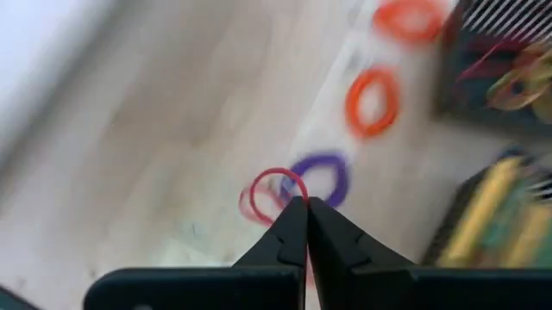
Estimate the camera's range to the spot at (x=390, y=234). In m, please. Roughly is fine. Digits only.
0.20
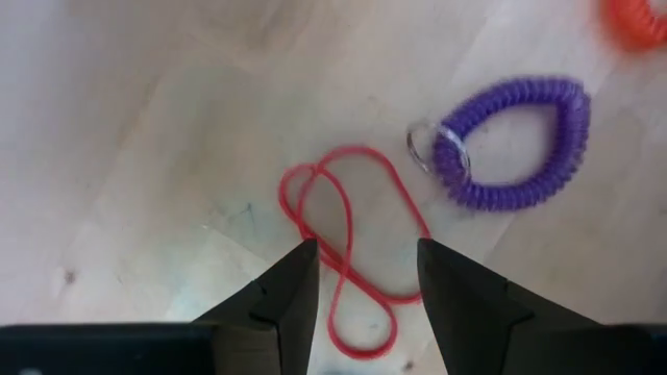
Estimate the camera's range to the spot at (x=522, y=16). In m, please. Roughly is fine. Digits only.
0.11
